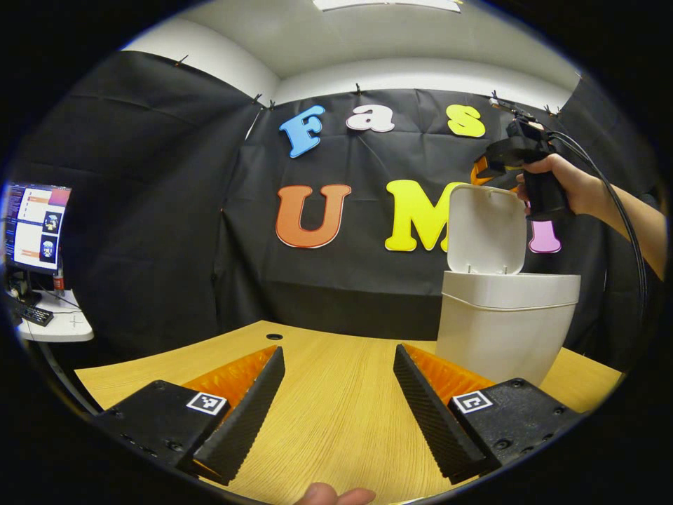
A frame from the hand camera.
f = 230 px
Operator: With the surface at (493, 356) as zero, what's the depth of the surface at (452, 163)?
Robot: 21 inches farther.
Operator: distance from camera to the surface at (227, 397)?
Robot: About 3 inches from the camera.
Operator: How far is it from the surface at (452, 163) over to the surface at (494, 349)?
Robot: 31 inches or so.
Operator: Estimate the camera's range to the surface at (218, 238).
Robot: 32 inches or so.
Operator: Roughly how far is the surface at (211, 209) from the surface at (493, 356) in the actual scene?
Robot: About 38 inches.
Operator: What's the distance to the surface at (494, 349) from the camera position?
Robot: That's 7 inches.
